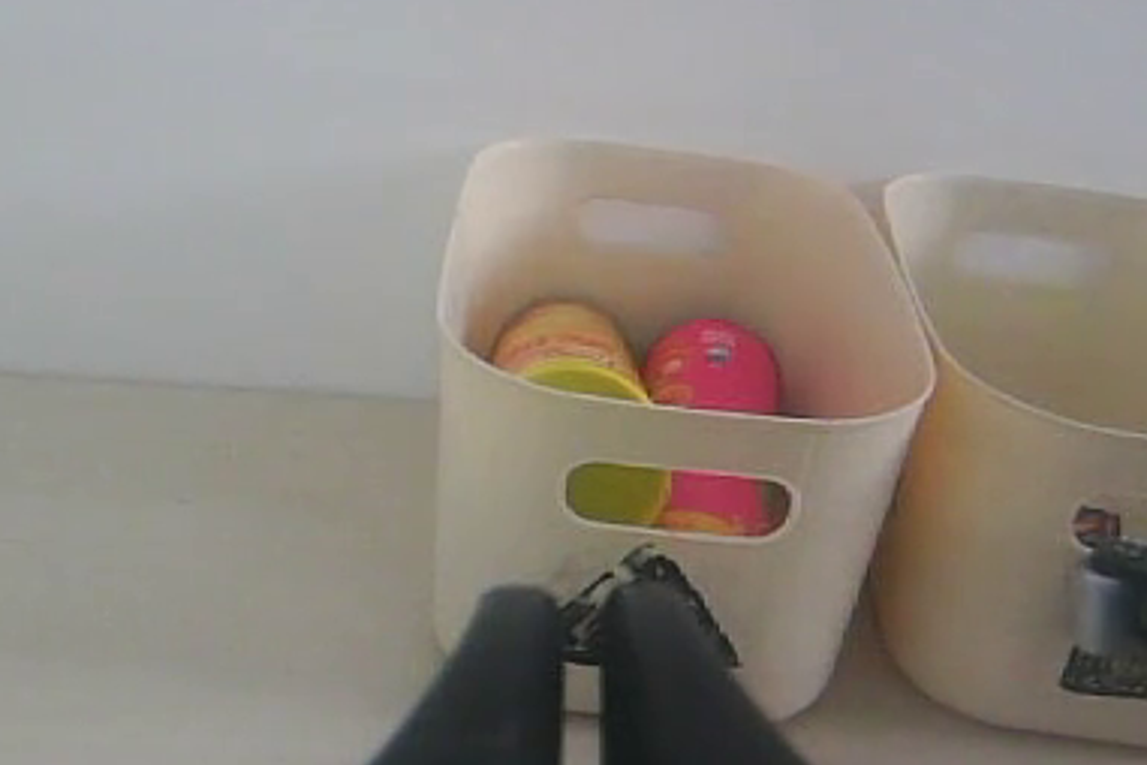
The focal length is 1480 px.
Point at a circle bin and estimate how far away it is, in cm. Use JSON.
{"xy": [654, 236], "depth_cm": 71.3}
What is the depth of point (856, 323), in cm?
62.6
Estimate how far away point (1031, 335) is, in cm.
75.8
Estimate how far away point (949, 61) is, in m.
0.683
